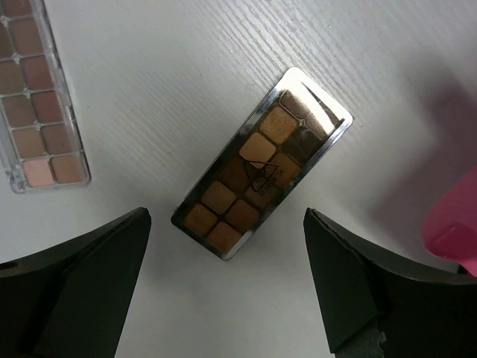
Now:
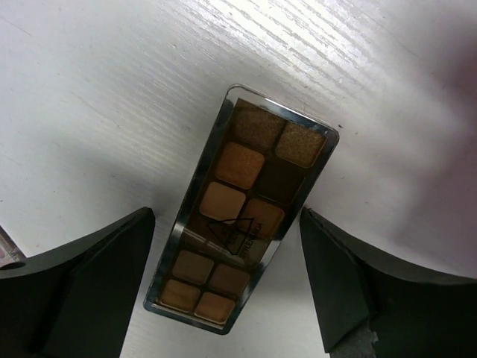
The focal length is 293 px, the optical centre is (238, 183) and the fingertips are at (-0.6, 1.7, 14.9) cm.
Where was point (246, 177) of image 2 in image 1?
[280, 135]
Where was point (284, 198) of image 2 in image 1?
[301, 159]
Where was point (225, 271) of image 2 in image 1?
[242, 207]
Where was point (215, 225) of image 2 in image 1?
[248, 165]
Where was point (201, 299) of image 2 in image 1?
[216, 227]
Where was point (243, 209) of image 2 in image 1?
[271, 158]
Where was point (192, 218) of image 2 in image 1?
[233, 156]
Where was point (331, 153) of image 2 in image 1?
[342, 134]
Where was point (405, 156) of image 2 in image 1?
[390, 151]
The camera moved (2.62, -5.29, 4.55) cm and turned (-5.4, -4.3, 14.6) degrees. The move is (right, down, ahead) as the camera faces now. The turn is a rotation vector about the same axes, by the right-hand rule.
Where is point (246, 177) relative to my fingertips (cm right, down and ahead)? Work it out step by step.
In image 1: (280, 135)
Lens distortion: small
With the camera's turn undone = (280, 135) rotated by (5.4, 4.3, -14.6) degrees = (286, 93)
Disparity in y = 93 - 177 = -84 px
Pixels from centre = 93 - 183 = -90 px
Depth = (focal length * move down - pixels from centre * move ahead) / disparity = (293 * (-5.29) - (-90) * 4.55) / (-84) = (-1549.97 - (-409.5)) / (-84) = -1140.47 / (-84) = 13.6 cm
Right of the camera = (x - centre x) * depth / focal length = (246 - 238) * 13.6 / 293 = 0.4 cm
Down from the camera = (y - centre y) * depth / focal length = (177 - 183) * 13.6 / 293 = -0.3 cm
Offset = (right, down, depth) - fingertips = (0.4, -0.3, 13.6) - (-0.6, 1.7, 14.9) = (1.0, -2.0, -1.3) cm
Is that point where the fingertips would close? no
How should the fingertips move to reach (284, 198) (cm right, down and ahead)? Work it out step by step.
In image 1: (301, 159)
Lens distortion: small
With the camera's turn undone = (301, 159) rotated by (5.4, 4.3, -14.6) degrees = (313, 112)
Disparity in y = 112 - 198 = -86 px
Pixels from centre = 112 - 183 = -71 px
Depth = (focal length * move down - pixels from centre * move ahead) / disparity = (293 * (-5.29) - (-71) * 4.55) / (-86) = (-1549.97 - (-323.05)) / (-86) = -1226.92 / (-86) = 14.3 cm
Right of the camera = (x - centre x) * depth / focal length = (284 - 238) * 14.3 / 293 = 2.2 cm
Down from the camera = (y - centre y) * depth / focal length = (198 - 183) * 14.3 / 293 = 0.7 cm
Offset = (right, down, depth) - fingertips = (2.2, 0.7, 14.3) - (-0.6, 1.7, 14.9) = (2.8, -1.0, -0.6) cm
Is that point where the fingertips would close? maybe
